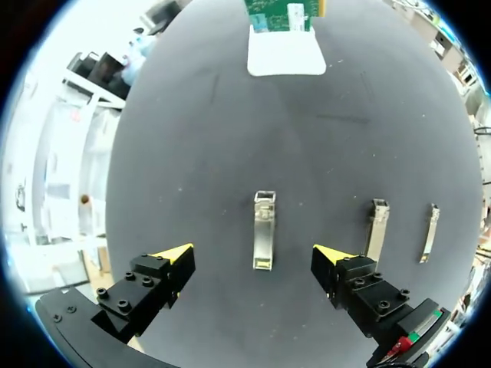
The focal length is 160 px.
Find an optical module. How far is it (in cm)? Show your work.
Position in the image: (263, 229)
Endpoints: (254, 230), (274, 230)
Span in the image = 274 - 254 = 20 px
True span ≈ 1.5 cm
Distance from the camera = focal length * true span / span in the image = 160 * 1.5 / 20 = 12.0 cm
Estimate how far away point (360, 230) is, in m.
0.107
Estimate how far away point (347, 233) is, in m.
0.110
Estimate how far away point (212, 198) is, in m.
0.135
